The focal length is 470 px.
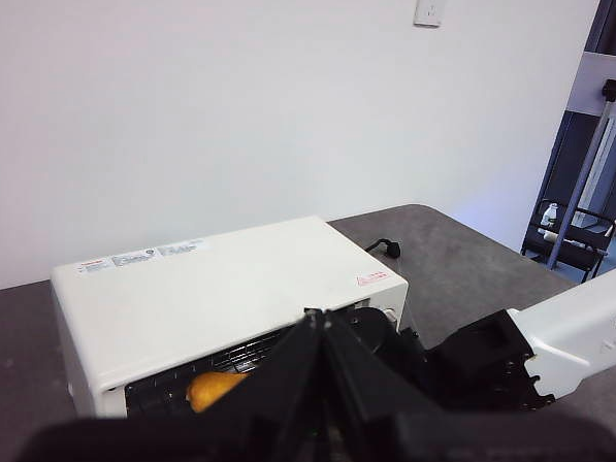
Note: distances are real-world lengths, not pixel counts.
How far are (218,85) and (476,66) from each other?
0.70 meters

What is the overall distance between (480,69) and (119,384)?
114.4 centimetres

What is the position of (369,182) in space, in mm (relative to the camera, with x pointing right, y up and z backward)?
(155, 123, -1169)

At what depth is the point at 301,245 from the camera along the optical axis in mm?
612

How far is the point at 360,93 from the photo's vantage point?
1.03 meters

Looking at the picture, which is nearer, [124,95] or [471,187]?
[124,95]

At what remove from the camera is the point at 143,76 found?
30.44 inches

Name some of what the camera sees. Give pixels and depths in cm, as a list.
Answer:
- corn (211, 388): 46.4 cm

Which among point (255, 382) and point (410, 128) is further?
point (410, 128)

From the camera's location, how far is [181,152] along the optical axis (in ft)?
2.84

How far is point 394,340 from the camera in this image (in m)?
0.36

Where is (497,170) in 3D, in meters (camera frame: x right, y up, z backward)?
(0.595, 0.189, -1.456)

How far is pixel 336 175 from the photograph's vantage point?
1.10 meters

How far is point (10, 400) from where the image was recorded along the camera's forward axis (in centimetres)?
60.2

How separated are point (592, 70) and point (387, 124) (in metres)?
0.88

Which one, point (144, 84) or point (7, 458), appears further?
point (144, 84)

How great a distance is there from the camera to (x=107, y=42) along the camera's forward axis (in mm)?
723

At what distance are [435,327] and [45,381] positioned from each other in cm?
59.9
